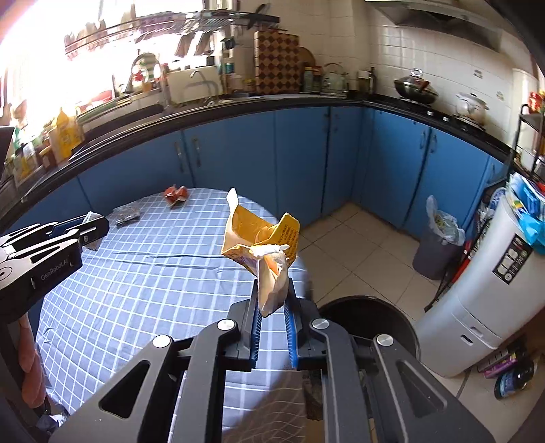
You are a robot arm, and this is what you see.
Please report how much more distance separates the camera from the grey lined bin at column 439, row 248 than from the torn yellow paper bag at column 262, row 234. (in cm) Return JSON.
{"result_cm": 69.0}

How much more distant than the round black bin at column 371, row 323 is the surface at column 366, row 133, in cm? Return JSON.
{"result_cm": 77.8}

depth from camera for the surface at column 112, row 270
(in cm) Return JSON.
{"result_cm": 31.5}

